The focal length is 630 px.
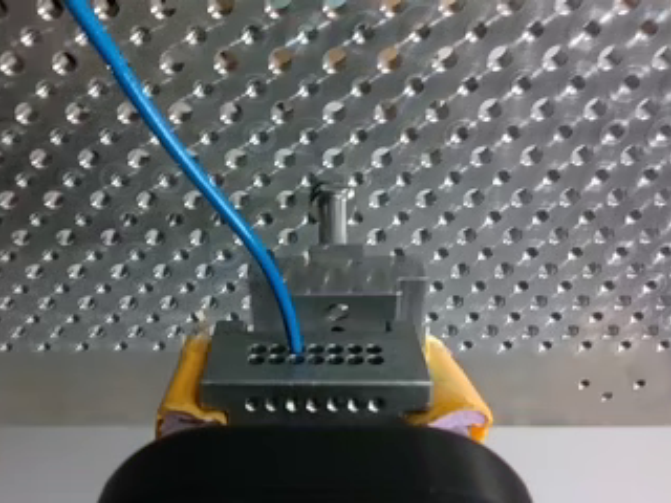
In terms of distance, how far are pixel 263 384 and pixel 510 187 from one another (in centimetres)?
19.2

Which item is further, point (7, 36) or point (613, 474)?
point (613, 474)

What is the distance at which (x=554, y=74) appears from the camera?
0.795 feet

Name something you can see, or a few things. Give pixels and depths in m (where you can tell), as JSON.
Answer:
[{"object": "blue cable", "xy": [168, 137]}, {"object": "grey fixture", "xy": [336, 286], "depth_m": 0.135}, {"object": "grey connector", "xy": [315, 365], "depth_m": 0.114}]

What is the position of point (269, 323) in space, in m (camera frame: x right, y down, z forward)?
(-0.013, 0.014, 0.124)

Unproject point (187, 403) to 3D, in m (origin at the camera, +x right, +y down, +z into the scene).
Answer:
(-0.026, 0.027, 0.110)

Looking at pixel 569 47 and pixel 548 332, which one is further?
pixel 548 332

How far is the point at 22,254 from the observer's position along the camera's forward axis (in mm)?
289

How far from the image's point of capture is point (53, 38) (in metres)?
0.229

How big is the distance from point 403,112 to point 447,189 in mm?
42

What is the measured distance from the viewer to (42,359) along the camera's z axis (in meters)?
0.332

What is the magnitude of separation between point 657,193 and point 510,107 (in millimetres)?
80

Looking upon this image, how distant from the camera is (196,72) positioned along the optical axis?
0.781ft

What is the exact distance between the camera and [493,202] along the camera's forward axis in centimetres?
27.7

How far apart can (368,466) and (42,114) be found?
22.3 cm

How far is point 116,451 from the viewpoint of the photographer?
1.250 feet

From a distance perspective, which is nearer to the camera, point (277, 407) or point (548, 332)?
point (277, 407)

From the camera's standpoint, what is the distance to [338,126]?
253 millimetres
